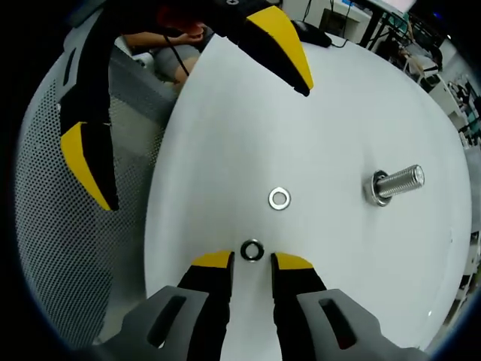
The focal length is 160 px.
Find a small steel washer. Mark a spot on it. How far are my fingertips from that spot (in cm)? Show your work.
Where the fingertips would meet: at (250, 257), depth ≈ 12.5 cm
Small steel washer: at (249, 242), depth ≈ 12.5 cm
Forward = object depth − fingertip depth = 12.5 − 12.5 = 0.0 cm
Right of the fingertips ≈ -0.1 cm
Down from the fingertips ≈ -1.4 cm
Distance = √(forward² + right² + down²) = √(0.0² + (-0.1)² + (-1.4)²) = 1.4 cm
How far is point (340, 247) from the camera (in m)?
0.120
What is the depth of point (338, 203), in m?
0.130
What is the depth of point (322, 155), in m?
0.140
